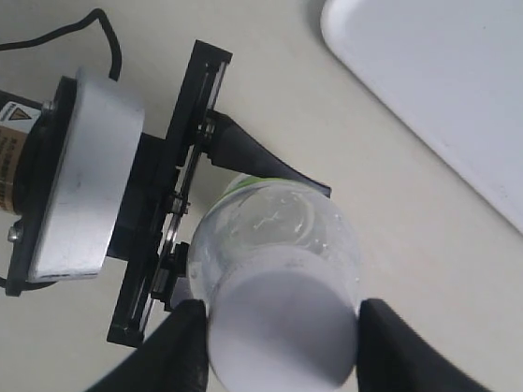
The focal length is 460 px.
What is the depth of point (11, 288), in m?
0.163
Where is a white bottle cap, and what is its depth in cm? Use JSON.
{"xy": [274, 303], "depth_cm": 10.8}
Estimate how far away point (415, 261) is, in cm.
33.9
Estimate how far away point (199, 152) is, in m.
0.233
